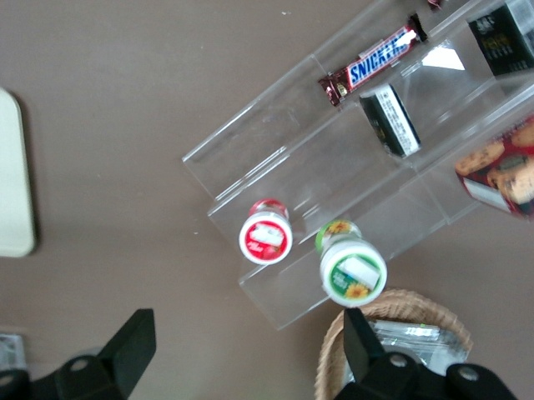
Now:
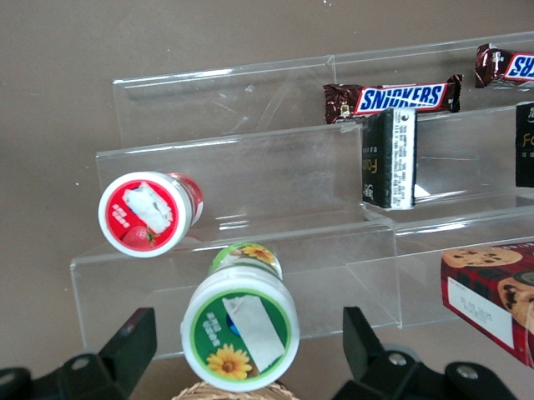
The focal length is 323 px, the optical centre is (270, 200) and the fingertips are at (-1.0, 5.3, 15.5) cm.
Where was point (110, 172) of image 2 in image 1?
[222, 220]
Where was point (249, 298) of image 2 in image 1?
[349, 259]
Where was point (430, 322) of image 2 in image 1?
[466, 213]
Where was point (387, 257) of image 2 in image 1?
[419, 186]
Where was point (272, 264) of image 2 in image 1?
[350, 230]
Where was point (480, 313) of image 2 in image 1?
[488, 198]
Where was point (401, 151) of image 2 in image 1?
[394, 117]
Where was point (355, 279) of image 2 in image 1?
[404, 209]
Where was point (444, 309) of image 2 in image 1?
[473, 198]
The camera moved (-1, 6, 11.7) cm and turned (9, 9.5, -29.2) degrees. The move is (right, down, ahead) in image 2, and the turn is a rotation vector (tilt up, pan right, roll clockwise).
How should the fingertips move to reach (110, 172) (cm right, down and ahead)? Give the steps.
Same point in image 1: (222, 220)
Lens distortion: small
With the camera's turn undone = (222, 220) rotated by (-9, -9.5, 29.2) degrees = (149, 230)
Parallax in y = 230 - 172 = 58 px
Pixels from centre = 230 - 200 = 30 px
Depth = (focal length · move down - pixels from centre · move ahead) / parallax = (323 · 6 - 30 · 11.7) / 58 = (1938 - 351) / 58 = 1587 / 58 = 27.4 cm
Right of the camera = (x - centre x) · depth / focal length = (110 - 270) · 27.4 / 323 = -13.6 cm
Down from the camera = (y - centre y) · depth / focal length = (172 - 200) · 27.4 / 323 = -2.4 cm
From the fingertips = (right, down, depth) - fingertips = (-13.6, -2.4, 27.4) - (-1.0, 5.3, 15.5) = (-12.6, -7.7, 11.9) cm
Between the fingers? no
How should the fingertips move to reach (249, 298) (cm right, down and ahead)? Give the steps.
Same point in image 1: (349, 259)
Lens distortion: small
With the camera's turn undone = (349, 259) rotated by (-9, -9.5, 29.2) degrees = (246, 329)
Parallax in y = 329 - 298 = 31 px
Pixels from centre = 329 - 200 = 129 px
Depth = (focal length · move down - pixels from centre · move ahead) / parallax = (323 · 6 - 129 · 11.7) / 31 = (1938 - 1509.3) / 31 = 428.7 / 31 = 13.8 cm
Right of the camera = (x - centre x) · depth / focal length = (249 - 270) · 13.8 / 323 = -0.9 cm
Down from the camera = (y - centre y) · depth / focal length = (298 - 200) · 13.8 / 323 = 4.2 cm
From the fingertips = (right, down, depth) - fingertips = (-0.9, 4.2, 13.8) - (-1.0, 5.3, 15.5) = (0.1, -1.1, -1.7) cm
Between the fingers? maybe
